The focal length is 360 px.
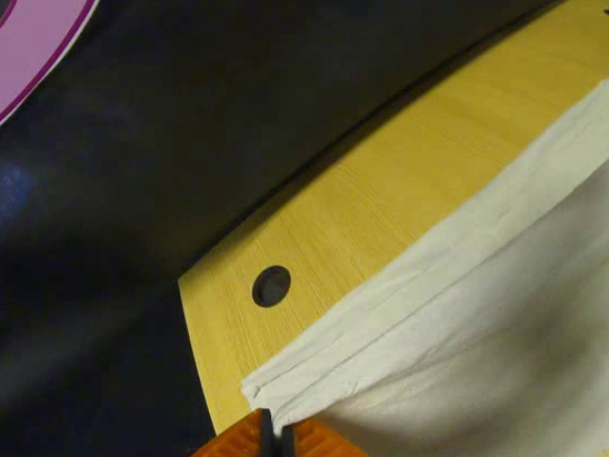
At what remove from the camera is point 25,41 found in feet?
0.615

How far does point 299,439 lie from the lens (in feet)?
0.331

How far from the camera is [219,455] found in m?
0.088

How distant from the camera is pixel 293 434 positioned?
0.342ft
